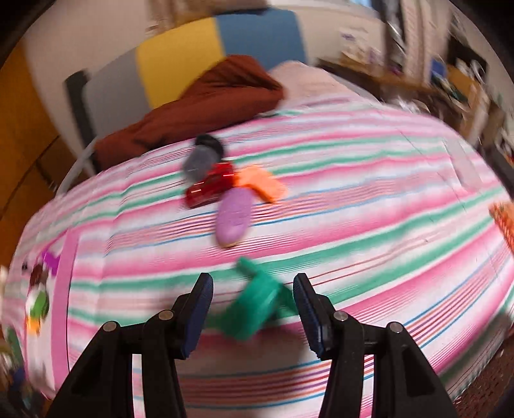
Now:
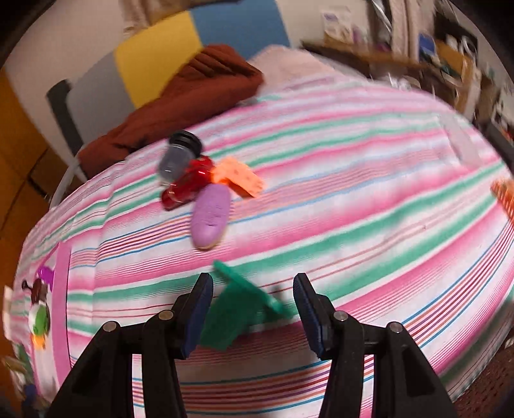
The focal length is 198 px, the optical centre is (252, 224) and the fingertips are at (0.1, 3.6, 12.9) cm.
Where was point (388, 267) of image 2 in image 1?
[393, 274]
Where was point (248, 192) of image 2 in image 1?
[270, 197]
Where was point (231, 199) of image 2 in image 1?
[254, 203]
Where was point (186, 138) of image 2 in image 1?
[210, 142]
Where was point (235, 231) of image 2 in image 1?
[257, 232]
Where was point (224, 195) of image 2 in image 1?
[248, 198]
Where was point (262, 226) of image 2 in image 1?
[283, 229]
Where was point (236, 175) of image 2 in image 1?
[260, 181]
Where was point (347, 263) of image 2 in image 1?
[357, 268]
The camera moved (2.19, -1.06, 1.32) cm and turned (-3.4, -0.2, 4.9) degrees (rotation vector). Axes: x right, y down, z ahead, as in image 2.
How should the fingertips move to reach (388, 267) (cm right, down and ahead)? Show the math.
Match in image 1: (393, 274)
Lens distortion: large, but it has little effect on this depth
Without the rotation = (393, 274) rotated by (3.4, 0.2, -4.9) degrees = (396, 250)
Shift in y = 250 - 267 = -17 px
Pixels from centre = 250 - 224 = 26 px
Depth = (focal length · move down - pixels from centre · move ahead) / shift = (198 · (-1.06) - 26 · 1.32) / (-17) = (-209.88 - 34.32) / (-17) = -244.2 / (-17) = 14.4 cm
Right of the camera ≈ 12.3 cm
Down from the camera ≈ 3.8 cm
Offset = (right, down, depth) - fingertips = (12.3, 3.8, 14.4) - (0.1, 3.6, 12.9) = (12.2, 0.2, 1.5) cm
Is that point where the fingertips would close? no
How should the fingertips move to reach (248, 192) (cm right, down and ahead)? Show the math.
Match in image 1: (270, 197)
Lens distortion: small
Without the rotation = (270, 197) rotated by (3.4, 0.2, -4.9) degrees = (268, 183)
Shift in x = 268 - 248 = 20 px
Pixels from centre = 268 - 252 = 16 px
Depth = (focal length · move right - pixels from centre · move ahead) / shift = (198 · 2.19 - 16 · 1.32) / 20 = (433.62 - 21.12) / 20 = 412.5 / 20 = 20.6 cm
Right of the camera = (x - centre x) · depth / focal length = (248 - 252) · 20.6 / 198 = -0.4 cm
Down from the camera = (y - centre y) · depth / focal length = (192 - 224) · 20.6 / 198 = -3.3 cm
Offset = (right, down, depth) - fingertips = (-0.4, -3.3, 20.6) - (0.1, 3.6, 12.9) = (-0.5, -6.9, 7.7) cm
Is that point where the fingertips would close? no
